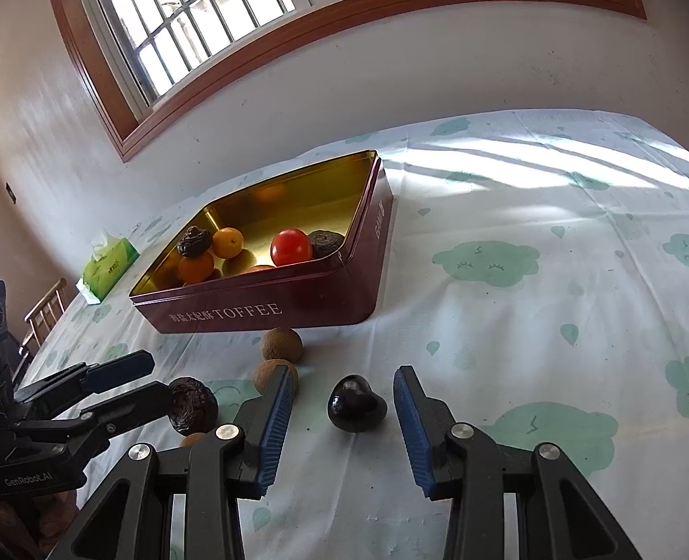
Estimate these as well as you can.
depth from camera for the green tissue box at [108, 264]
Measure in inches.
17.7 inches.
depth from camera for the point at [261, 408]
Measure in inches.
3.4 inches.
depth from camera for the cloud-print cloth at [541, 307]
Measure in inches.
5.7 inches.
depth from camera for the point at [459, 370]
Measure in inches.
5.4 inches.
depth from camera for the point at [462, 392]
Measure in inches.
5.1 inches.
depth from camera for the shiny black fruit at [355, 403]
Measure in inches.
4.9 inches.
